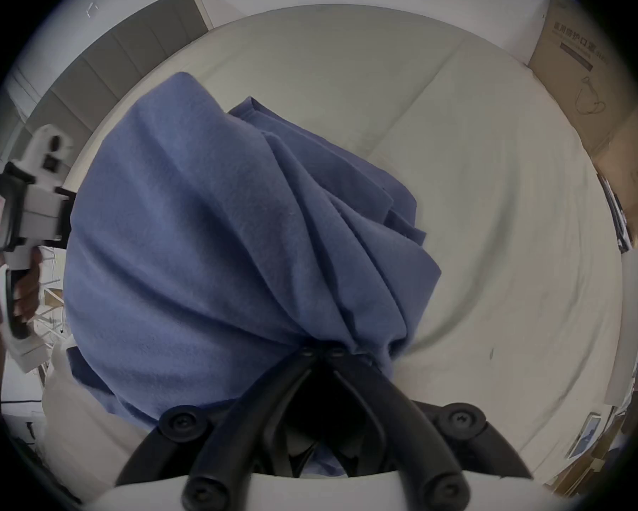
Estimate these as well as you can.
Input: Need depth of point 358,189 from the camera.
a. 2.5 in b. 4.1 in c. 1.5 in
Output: b
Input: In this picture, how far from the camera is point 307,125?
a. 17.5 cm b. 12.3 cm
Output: b
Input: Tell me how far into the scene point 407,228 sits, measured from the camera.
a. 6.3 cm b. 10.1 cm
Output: b
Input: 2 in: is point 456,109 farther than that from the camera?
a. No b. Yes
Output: b
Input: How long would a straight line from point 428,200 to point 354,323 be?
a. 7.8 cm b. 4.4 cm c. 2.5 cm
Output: a
